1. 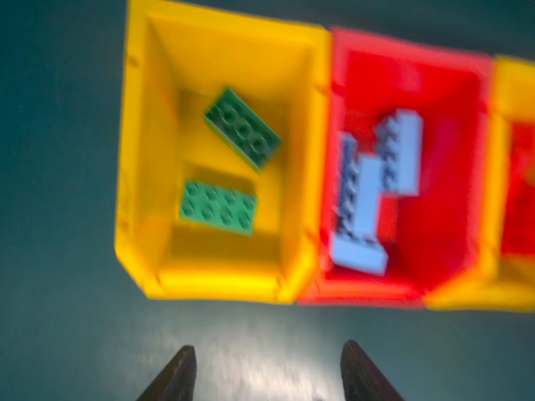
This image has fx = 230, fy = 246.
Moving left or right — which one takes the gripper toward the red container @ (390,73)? right
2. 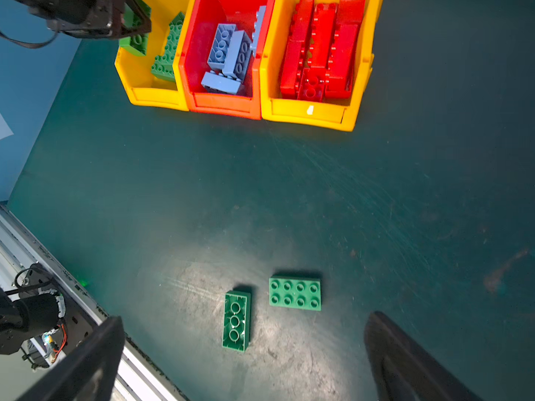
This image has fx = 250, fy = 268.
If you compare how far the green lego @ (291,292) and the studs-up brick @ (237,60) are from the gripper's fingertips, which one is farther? the studs-up brick
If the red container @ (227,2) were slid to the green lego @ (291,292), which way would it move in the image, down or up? down
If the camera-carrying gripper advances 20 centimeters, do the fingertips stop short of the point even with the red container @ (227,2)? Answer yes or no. yes
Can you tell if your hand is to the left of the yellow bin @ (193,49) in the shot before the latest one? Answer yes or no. no
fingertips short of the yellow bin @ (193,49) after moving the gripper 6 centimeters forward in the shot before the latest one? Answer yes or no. yes
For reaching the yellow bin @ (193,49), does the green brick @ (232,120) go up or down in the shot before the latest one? up
